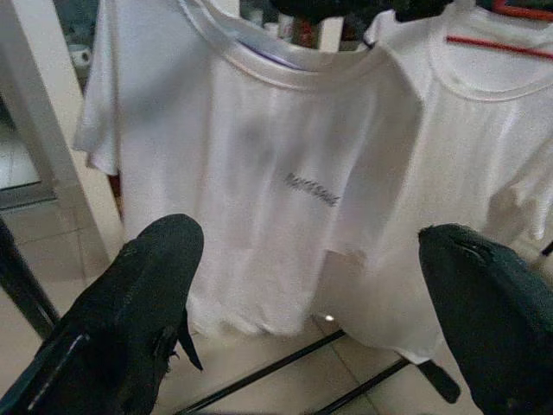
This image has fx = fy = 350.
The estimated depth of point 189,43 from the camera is 33 centimetres.
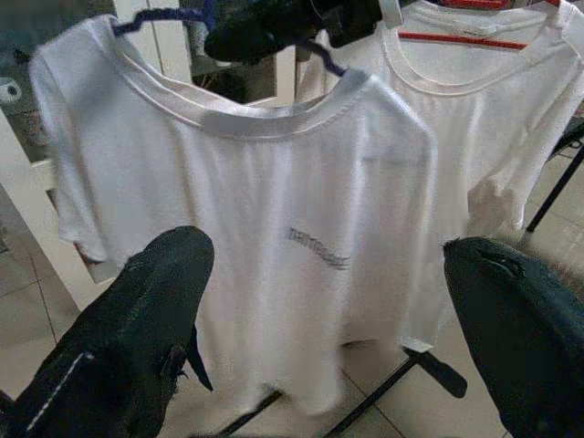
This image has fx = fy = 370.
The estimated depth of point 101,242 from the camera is 40 centimetres.
